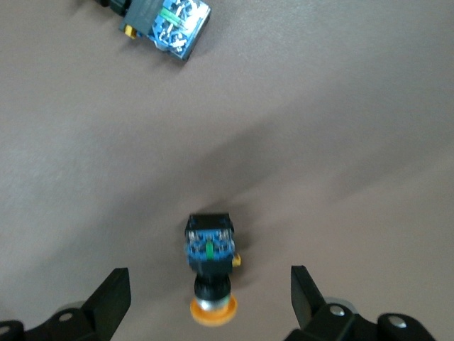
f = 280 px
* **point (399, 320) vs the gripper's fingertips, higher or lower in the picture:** lower
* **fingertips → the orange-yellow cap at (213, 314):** 7.0 centimetres
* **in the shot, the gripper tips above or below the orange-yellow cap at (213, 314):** above
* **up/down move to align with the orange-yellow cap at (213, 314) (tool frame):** down: 5.6 centimetres
